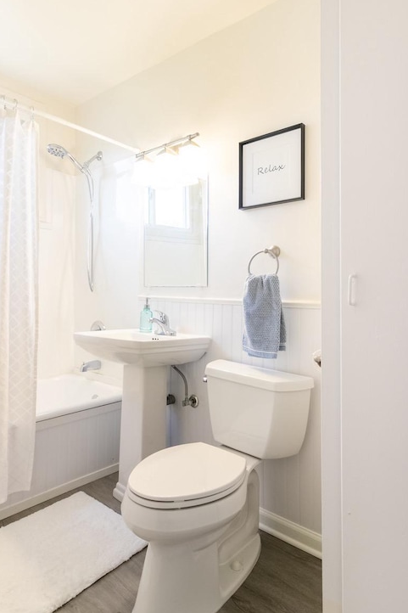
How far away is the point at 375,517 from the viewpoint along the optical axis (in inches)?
40.2

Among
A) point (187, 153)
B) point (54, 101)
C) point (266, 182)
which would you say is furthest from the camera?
point (54, 101)

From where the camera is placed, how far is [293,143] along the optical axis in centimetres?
170

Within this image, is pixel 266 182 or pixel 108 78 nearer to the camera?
pixel 266 182

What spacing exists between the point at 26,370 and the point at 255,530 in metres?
1.27

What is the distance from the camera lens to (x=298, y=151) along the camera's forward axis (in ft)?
5.51

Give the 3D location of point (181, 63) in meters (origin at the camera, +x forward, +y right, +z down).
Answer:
(2.16, -0.13, -1.45)

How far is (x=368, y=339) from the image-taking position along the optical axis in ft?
3.34

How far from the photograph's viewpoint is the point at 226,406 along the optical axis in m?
1.70

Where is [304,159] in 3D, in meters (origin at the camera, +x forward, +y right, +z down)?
(1.67, 0.46, -0.67)

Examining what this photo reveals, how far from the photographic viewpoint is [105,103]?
2.66 metres

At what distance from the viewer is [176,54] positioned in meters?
2.18

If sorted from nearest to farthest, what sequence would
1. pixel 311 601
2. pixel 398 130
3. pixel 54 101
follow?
pixel 398 130
pixel 311 601
pixel 54 101

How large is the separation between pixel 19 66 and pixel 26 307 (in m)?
1.68

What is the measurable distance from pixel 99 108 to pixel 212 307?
71.9 inches

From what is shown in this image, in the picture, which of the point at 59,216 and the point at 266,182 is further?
the point at 59,216

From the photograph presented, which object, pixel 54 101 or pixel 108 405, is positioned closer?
pixel 108 405

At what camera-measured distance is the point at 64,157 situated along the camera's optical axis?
9.26 feet

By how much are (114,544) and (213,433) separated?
0.62 m

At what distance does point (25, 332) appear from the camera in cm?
183

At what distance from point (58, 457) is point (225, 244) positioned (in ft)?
4.79

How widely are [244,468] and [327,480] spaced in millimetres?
357

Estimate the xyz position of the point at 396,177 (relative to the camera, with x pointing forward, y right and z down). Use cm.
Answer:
(95, 49, -33)
